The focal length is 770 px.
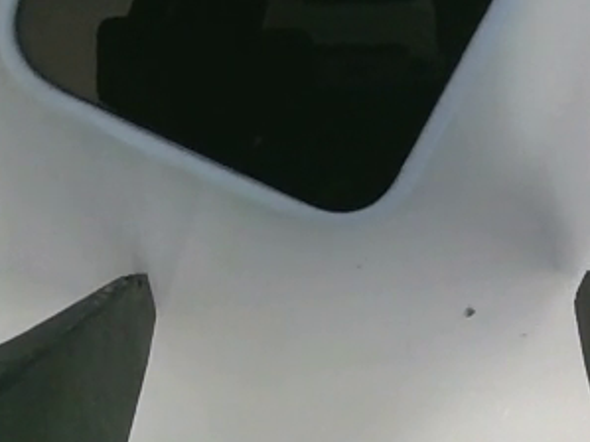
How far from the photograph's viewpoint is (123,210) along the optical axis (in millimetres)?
146

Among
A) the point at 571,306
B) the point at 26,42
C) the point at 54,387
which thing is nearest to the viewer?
the point at 54,387

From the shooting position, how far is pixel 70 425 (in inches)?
4.50

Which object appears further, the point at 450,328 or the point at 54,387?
the point at 450,328

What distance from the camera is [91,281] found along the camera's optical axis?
0.15 meters

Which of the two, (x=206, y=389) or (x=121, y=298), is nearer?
(x=121, y=298)

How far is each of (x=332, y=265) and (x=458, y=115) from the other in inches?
1.48

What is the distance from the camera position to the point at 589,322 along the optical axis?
13.5 centimetres

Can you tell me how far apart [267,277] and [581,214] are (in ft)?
0.20

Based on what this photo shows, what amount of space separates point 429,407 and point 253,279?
1.85 inches

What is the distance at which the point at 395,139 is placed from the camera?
13.5cm

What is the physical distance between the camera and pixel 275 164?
0.448ft

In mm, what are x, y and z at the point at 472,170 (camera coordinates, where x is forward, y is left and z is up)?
(143, -34, 9)

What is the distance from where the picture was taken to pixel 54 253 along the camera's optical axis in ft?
0.49

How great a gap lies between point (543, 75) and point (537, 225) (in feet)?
0.10

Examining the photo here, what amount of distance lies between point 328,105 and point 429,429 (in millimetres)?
75

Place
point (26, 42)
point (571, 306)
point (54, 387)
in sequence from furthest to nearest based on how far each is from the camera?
point (571, 306) > point (26, 42) > point (54, 387)

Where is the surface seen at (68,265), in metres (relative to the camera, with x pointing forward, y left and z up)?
(0.150, 0.042, -0.008)

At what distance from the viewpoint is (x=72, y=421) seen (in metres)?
0.11

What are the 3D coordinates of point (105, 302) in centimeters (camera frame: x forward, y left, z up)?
(13.0, 3.1, -1.3)

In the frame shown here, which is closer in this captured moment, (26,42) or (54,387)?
(54,387)

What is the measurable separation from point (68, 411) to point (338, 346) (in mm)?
59

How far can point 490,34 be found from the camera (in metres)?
0.13
